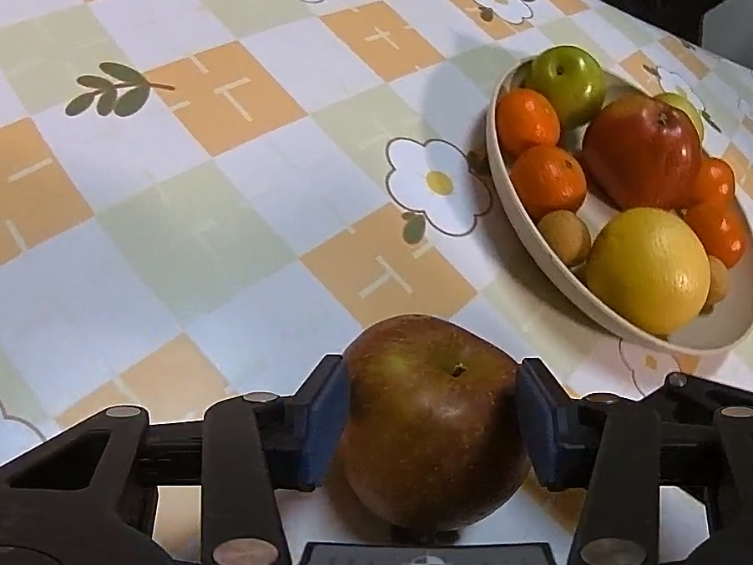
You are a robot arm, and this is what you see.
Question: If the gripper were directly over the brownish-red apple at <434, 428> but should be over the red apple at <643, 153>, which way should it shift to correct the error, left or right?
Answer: right

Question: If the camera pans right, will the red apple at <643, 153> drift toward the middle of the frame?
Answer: yes

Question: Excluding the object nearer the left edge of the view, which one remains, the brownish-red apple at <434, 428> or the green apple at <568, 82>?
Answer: the green apple

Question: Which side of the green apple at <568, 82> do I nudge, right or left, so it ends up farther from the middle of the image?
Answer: left

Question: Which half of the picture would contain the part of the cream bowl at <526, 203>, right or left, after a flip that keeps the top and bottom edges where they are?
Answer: left

